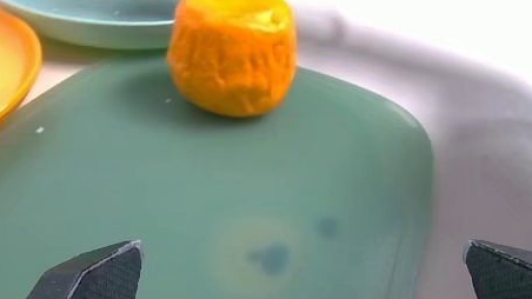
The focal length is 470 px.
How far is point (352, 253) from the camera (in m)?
0.19
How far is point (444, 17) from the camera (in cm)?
40.1
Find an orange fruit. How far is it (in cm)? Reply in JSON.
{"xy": [231, 53], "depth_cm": 22.8}
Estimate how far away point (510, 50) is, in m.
0.36
